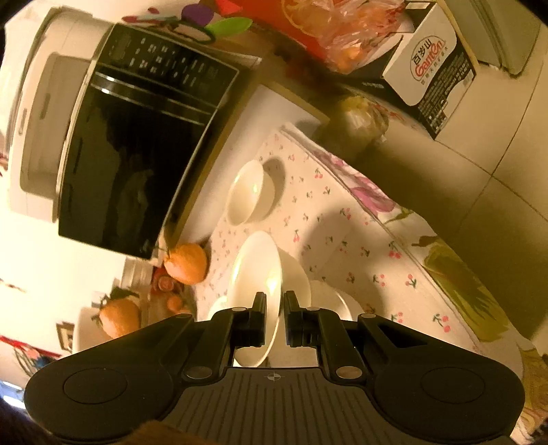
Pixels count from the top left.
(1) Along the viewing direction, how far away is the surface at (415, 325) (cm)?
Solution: 17.5 cm
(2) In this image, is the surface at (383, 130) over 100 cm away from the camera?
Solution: no
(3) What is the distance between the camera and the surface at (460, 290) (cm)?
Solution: 15.5 cm
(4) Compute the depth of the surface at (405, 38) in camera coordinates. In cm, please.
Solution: 31.4 cm
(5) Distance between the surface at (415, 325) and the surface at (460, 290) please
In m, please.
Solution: 0.046 m
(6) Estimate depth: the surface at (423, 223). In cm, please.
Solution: 21.1 cm
